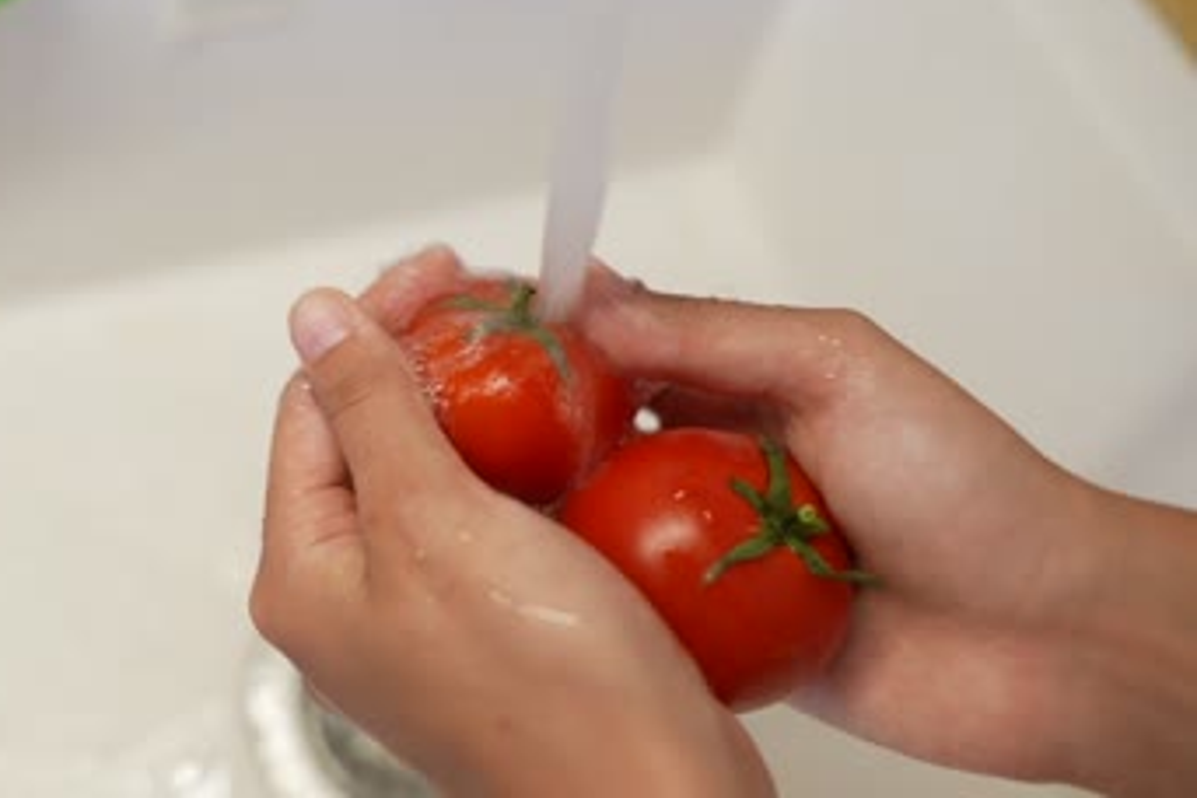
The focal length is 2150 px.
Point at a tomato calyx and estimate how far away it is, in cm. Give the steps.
Location: (782, 526)
Edges: (740, 477), (845, 582)
Size in the image = √((845 - 740)² + (582 - 477)²) = 148 px
Real size ≈ 3.2 cm
Depth = focal length × real size / size in the image = 2150 × 3.2 / 148 = 46.5 cm
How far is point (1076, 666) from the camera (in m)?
0.510
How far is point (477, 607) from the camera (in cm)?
43.9
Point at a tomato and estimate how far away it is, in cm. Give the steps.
Location: (726, 554)
Edges: (621, 449), (827, 659)
Size in the image = √((827 - 621)² + (659 - 449)²) = 294 px
Real size ≈ 6.3 cm
Depth = focal length × real size / size in the image = 2150 × 6.3 / 294 = 46.1 cm
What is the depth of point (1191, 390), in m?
0.583
